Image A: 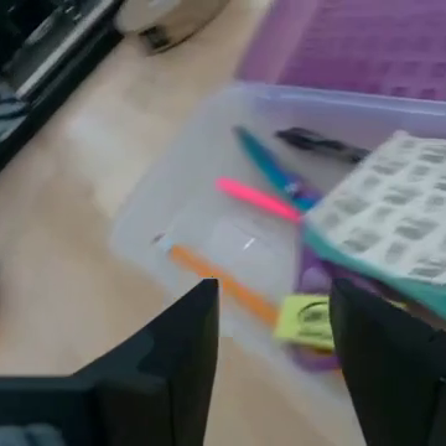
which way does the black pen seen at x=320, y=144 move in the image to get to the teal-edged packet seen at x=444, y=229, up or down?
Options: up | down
down
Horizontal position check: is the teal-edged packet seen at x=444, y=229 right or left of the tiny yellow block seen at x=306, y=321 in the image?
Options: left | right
right
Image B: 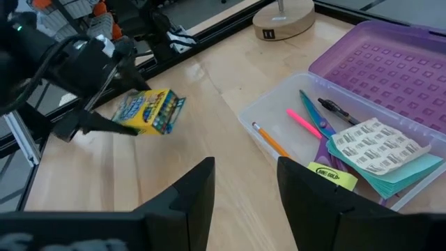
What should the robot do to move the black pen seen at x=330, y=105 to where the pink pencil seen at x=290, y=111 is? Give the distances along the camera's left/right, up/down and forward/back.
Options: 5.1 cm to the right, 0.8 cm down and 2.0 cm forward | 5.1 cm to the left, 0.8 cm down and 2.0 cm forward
5.1 cm to the left, 0.8 cm down and 2.0 cm forward
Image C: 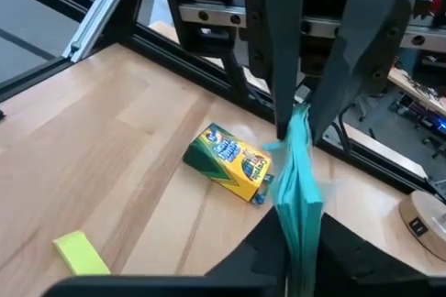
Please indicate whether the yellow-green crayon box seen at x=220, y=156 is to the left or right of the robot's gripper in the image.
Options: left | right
left
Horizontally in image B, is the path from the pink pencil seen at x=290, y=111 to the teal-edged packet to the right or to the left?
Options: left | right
right
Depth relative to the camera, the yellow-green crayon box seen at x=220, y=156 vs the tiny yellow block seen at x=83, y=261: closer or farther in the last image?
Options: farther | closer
farther
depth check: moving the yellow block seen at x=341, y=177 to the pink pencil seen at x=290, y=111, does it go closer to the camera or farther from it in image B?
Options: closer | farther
farther
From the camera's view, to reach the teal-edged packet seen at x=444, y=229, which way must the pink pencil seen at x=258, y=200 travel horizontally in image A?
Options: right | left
right
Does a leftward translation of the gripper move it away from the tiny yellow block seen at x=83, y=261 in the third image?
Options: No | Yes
No
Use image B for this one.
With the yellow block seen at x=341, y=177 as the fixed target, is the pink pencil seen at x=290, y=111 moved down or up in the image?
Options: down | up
down
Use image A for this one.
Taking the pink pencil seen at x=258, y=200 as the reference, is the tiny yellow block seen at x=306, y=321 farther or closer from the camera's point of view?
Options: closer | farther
closer
